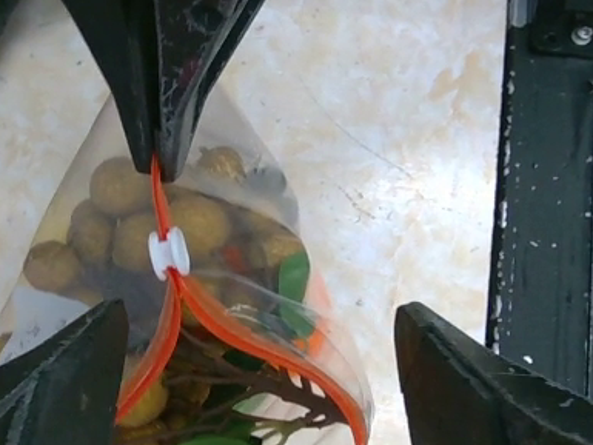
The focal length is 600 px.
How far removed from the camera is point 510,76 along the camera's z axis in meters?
0.45

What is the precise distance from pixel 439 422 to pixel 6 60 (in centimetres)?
42.0

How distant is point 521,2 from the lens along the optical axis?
45.9 cm

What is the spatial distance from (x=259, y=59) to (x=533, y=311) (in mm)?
259

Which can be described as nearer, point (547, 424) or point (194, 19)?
point (547, 424)

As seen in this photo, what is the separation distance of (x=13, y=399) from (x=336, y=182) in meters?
0.35

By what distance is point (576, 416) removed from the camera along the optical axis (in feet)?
0.27

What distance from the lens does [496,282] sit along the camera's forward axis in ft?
1.36

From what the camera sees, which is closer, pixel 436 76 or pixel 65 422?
pixel 65 422

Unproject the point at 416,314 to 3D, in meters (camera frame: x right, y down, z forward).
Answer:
(0.027, 0.021, 0.138)

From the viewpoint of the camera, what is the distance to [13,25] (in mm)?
431

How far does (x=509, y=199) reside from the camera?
1.399 feet

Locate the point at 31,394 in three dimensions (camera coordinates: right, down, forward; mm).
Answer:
(-40, 26, 88)

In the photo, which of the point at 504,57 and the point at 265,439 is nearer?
the point at 265,439

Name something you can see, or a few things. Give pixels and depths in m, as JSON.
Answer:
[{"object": "table", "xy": [405, 57], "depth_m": 0.446}, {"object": "small white slider", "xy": [165, 254], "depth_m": 0.178}, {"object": "zipper", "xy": [159, 196], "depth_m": 0.184}]

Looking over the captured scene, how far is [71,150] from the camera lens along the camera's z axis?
1.357ft

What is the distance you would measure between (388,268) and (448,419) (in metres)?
0.30

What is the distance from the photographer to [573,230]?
423 mm
